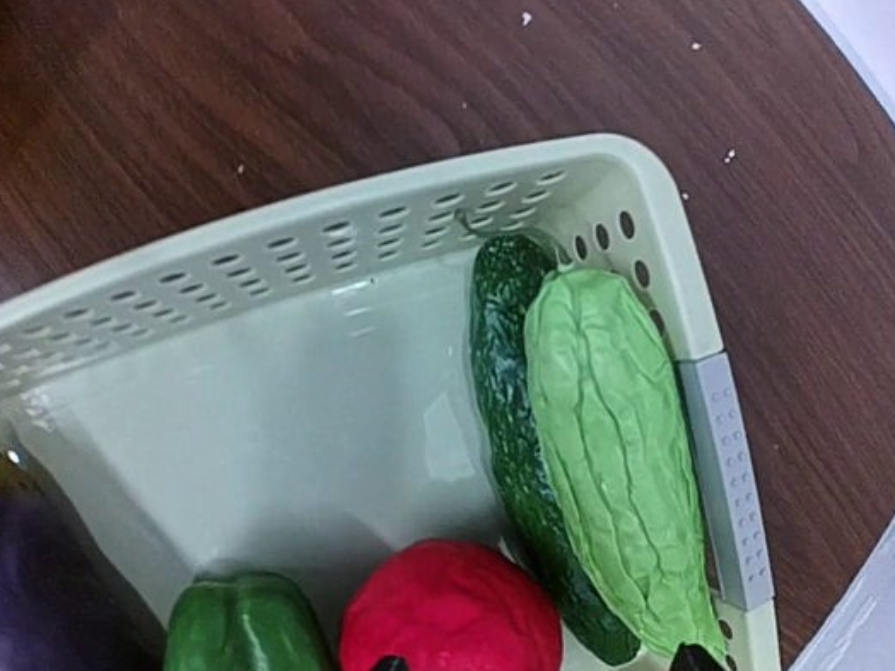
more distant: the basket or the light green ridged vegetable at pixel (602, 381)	basket
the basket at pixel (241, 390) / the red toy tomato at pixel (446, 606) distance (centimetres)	10.6
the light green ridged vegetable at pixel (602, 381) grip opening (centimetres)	3.8
